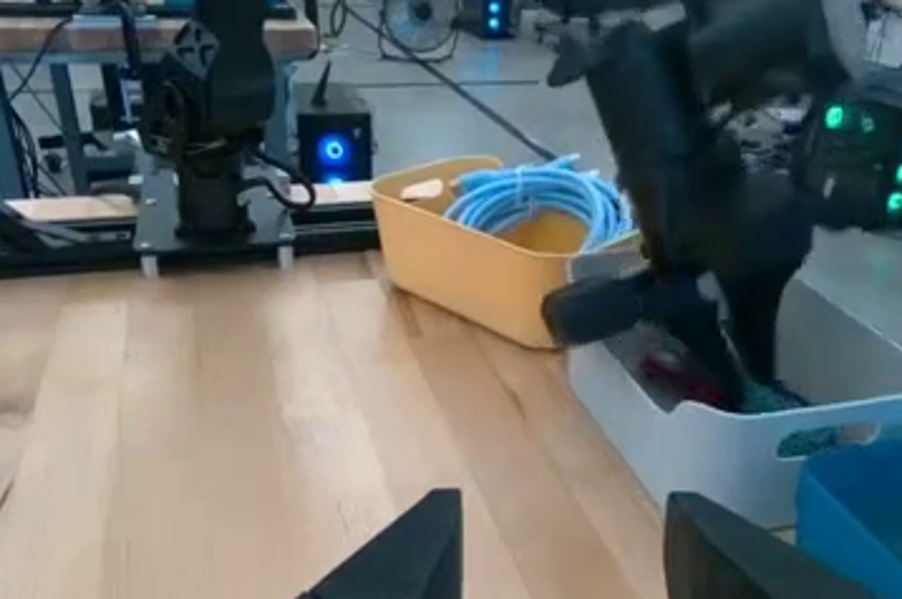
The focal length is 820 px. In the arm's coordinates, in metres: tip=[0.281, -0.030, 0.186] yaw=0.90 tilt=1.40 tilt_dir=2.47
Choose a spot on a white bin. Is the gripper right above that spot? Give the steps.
White bin: at (696, 449)
Spot straight below the gripper: below the image
Error right in the image ≈ 0.086 m
Error up in the image ≈ 0.225 m
Image right, in the arm's axes = (cos(yaw), sin(yaw)) = (cos(0.90), sin(0.90)) = (0.622, 0.783)
Image up, in the arm's axes = (-sin(yaw), cos(yaw)) = (-0.783, 0.622)
Move = error right * image right + error up * image up = 0.086 * (0.622, 0.783) + 0.225 * (-0.783, 0.622) = (-0.123, 0.207) m
New position = tip + move = (0.281, -0.030) + (-0.123, 0.207) = (0.158, 0.177) m
Length of the move = sqrt((-0.123)^2 + 0.207^2) = 0.241 m
Lined up (within 0.02 m)? 0.241 >= 0.02, so no
